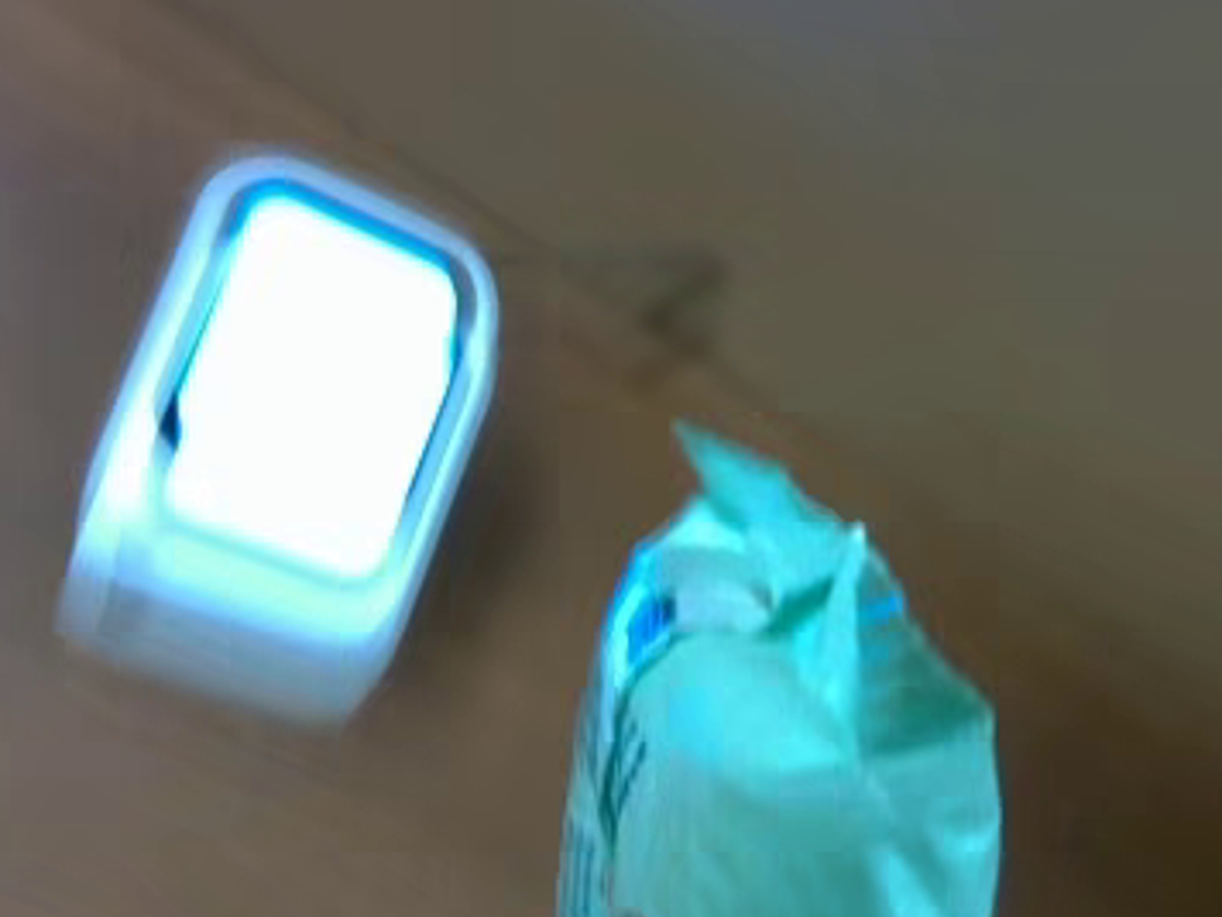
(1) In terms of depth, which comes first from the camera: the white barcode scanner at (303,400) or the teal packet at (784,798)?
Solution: teal packet
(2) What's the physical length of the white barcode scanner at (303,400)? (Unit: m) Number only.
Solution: 0.162
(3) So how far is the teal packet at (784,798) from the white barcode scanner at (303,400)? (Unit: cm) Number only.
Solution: 28.4
